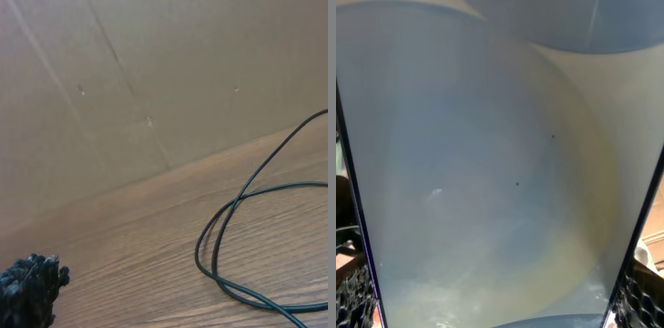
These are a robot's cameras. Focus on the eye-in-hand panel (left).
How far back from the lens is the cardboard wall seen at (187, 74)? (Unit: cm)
roughly 57.4 cm
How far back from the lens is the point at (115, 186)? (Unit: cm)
roughly 71.5 cm
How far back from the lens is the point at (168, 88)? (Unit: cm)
roughly 59.3 cm
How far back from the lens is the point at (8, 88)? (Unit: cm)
roughly 65.3 cm
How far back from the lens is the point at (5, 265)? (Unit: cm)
roughly 62.0 cm
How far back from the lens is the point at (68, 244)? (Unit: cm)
roughly 57.7 cm
